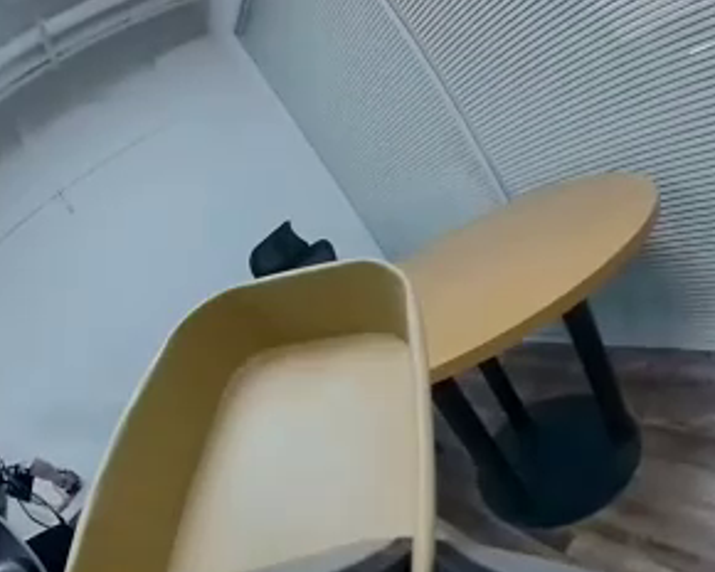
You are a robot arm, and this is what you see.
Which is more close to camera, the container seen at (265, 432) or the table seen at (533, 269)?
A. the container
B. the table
A. the container
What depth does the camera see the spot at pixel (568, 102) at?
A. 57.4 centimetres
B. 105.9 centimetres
B. 105.9 centimetres
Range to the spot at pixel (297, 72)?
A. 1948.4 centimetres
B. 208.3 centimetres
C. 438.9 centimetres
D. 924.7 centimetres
B. 208.3 centimetres
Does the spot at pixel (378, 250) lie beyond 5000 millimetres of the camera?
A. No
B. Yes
A. No
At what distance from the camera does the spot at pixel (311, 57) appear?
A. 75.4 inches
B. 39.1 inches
A. 75.4 inches
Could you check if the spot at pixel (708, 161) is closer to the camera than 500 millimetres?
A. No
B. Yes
A. No
